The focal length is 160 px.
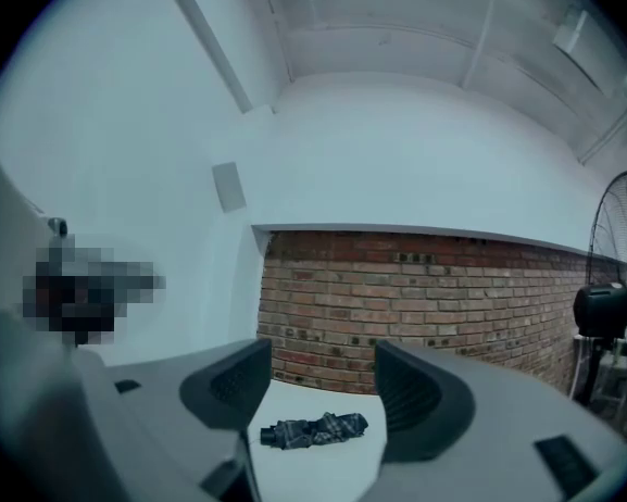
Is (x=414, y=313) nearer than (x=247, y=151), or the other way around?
(x=414, y=313)

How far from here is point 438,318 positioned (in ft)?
2.034

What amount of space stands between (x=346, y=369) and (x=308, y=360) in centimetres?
18.5

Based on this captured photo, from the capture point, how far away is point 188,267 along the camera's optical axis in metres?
0.600

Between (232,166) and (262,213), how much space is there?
26.4cm

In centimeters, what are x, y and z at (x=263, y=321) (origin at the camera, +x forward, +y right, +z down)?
(79.2, -26.2, 36.2)

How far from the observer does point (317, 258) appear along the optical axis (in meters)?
0.835

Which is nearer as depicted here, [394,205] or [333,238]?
[394,205]

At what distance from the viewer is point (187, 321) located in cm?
56.4

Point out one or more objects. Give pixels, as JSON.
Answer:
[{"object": "umbrella", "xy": [315, 430]}]

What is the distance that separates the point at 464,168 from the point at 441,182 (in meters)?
0.223

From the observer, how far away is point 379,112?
0.877 m

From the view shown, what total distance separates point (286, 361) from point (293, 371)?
61 mm

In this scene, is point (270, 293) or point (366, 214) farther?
point (270, 293)

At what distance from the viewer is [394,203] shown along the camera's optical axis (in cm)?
67.7

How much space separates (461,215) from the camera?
23.39 inches

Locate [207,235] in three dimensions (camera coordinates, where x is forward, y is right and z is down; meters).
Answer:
(0.702, -0.503, -0.077)

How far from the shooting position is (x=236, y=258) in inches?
27.65
